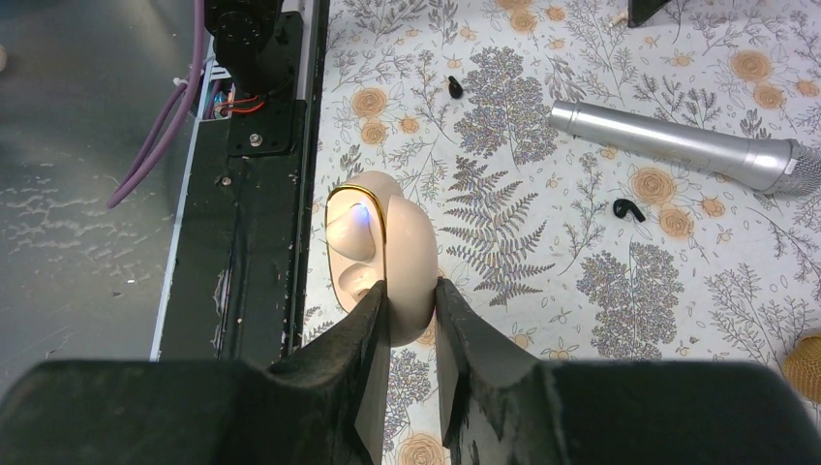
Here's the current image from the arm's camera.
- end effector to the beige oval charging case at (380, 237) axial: 5 mm
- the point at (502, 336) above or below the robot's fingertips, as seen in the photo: below
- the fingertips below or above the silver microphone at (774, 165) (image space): below
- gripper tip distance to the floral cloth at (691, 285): 327 mm
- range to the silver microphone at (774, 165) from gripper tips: 378 mm
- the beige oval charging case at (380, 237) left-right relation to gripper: left
